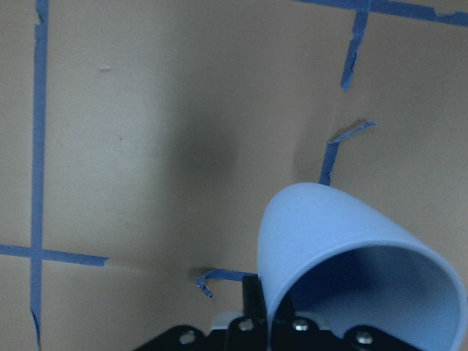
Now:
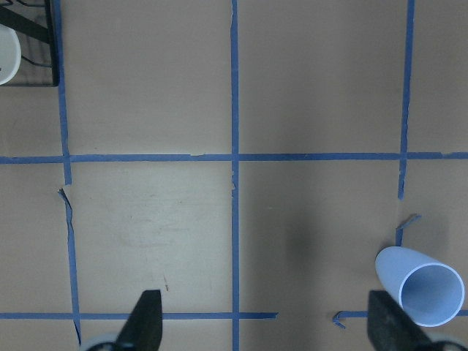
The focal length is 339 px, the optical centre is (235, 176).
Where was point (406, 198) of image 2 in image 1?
[356, 88]
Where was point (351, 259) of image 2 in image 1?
[242, 186]
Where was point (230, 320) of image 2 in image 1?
[26, 259]
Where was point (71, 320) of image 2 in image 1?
out of view
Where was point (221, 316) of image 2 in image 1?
[11, 251]
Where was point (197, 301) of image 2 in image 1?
out of view
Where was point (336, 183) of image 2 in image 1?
[230, 39]
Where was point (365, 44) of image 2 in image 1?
out of view
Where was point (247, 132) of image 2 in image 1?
out of view
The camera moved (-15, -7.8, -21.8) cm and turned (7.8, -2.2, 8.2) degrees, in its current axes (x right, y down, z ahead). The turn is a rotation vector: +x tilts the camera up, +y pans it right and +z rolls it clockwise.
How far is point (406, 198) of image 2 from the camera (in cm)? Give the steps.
In image 1: (356, 88)
Lens distortion: small
Without the rotation = (356, 88) rotated by (-7.8, 2.2, -8.2) degrees = (357, 118)
Disparity in y = 118 - 198 = -80 px
Pixels from centre = 118 - 176 = -58 px
Depth = (focal length * move down - pixels from centre * move ahead) / disparity = (339 * (-7.8) - (-58) * (-21.8)) / (-80) = (-2644.2 - 1264.4) / (-80) = -3908.6 / (-80) = 48.9 cm
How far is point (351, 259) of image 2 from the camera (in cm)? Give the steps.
In image 1: (242, 186)
Lens distortion: small
Without the rotation = (242, 186) rotated by (-7.8, 2.2, -8.2) degrees = (260, 231)
Disparity in x = 260 - 351 = -91 px
Pixels from centre = 260 - 235 = 25 px
Depth = (focal length * move right - pixels from centre * move ahead) / disparity = (339 * (-15) - 25 * (-21.8)) / (-91) = (-5085 - (-545)) / (-91) = -4540 / (-91) = 49.9 cm
